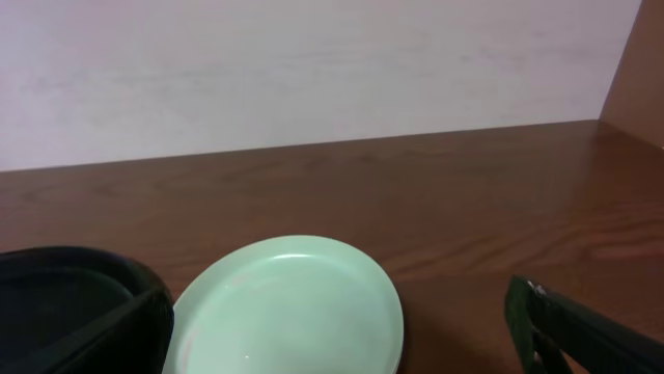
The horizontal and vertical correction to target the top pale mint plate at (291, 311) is 3.4 centimetres left and 15.2 centimetres down.
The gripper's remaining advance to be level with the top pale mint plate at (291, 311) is 15.1 centimetres.
